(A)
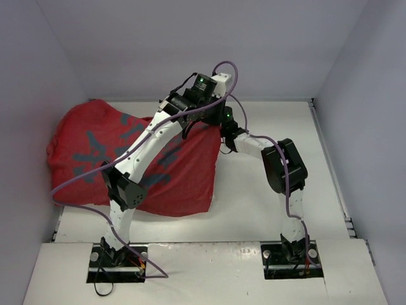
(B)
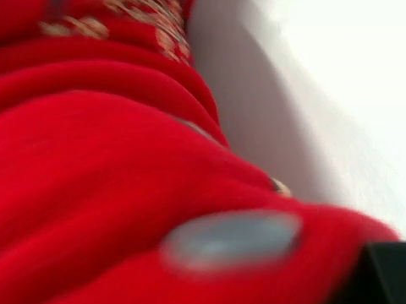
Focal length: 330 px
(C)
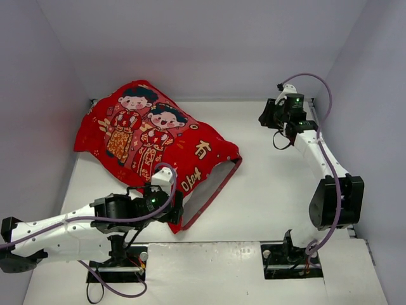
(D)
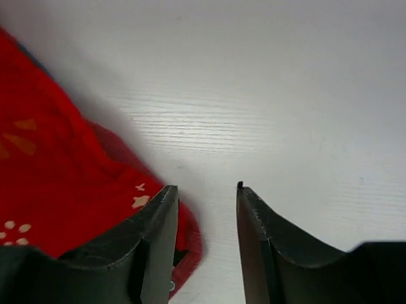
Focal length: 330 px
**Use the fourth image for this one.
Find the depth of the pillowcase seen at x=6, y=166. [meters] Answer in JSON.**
{"answer_m": 0.278}

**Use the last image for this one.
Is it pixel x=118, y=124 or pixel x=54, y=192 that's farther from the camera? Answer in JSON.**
{"answer": "pixel x=118, y=124"}

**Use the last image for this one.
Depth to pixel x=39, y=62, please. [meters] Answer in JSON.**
{"answer_m": 0.431}

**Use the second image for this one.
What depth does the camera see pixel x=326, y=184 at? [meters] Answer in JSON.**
{"answer_m": 0.223}

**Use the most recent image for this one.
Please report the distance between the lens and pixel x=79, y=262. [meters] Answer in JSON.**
{"answer_m": 0.067}

